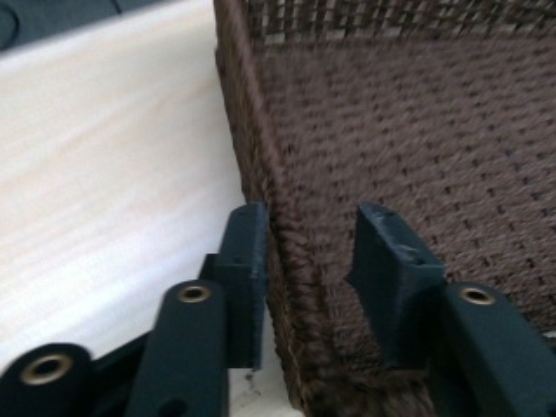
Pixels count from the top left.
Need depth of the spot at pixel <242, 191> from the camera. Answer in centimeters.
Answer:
approx. 24.8 cm
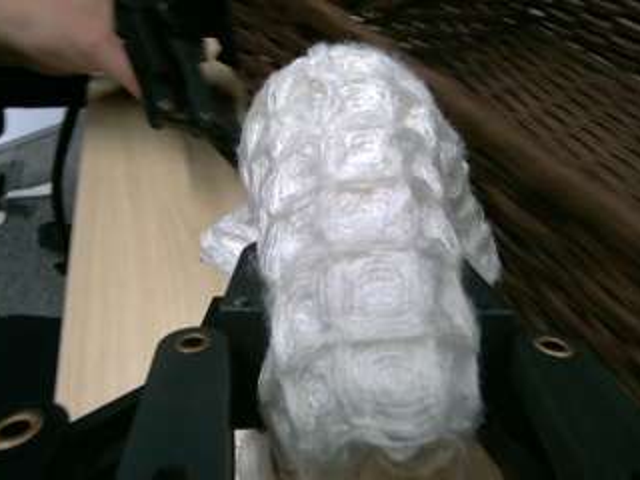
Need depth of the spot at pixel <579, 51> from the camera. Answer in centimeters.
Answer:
approx. 33.0 cm
